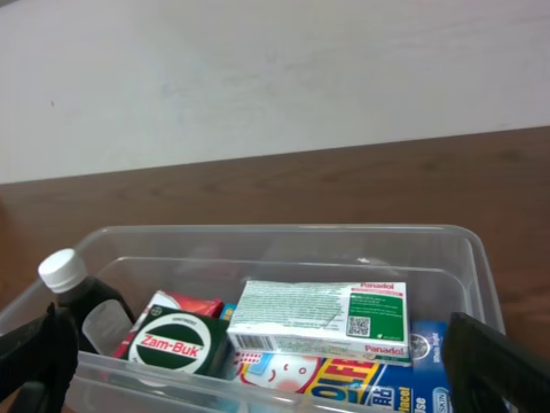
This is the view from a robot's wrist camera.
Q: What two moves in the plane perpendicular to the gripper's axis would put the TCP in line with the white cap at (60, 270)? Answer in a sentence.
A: The sideways and vertical offset from the gripper's axis to the white cap at (60, 270) is 146 mm left and 84 mm down.
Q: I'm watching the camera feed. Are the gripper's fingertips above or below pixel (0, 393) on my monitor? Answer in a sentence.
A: In the image, the gripper's fingertips are above pixel (0, 393).
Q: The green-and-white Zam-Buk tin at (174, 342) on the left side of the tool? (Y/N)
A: Y
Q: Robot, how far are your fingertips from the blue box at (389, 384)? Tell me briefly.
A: About 162 mm.
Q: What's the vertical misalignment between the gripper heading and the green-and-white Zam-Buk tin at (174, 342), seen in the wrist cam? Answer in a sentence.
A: Move 118 mm down.
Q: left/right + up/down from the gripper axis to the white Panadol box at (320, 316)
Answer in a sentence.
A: It's 39 mm right and 96 mm down in the gripper's frame.
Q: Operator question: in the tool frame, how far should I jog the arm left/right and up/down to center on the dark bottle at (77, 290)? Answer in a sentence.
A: To center the dark bottle at (77, 290) on the tool axis, the gripper moves 139 mm left and 105 mm down.
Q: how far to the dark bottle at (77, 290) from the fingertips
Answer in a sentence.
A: That's about 234 mm.
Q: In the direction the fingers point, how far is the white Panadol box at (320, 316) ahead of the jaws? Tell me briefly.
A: The white Panadol box at (320, 316): 120 mm.
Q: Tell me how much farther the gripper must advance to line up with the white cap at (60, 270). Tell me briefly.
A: About 153 mm.
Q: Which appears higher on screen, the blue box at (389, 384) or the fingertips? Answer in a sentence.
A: In the picture, the fingertips appear higher than the blue box at (389, 384).
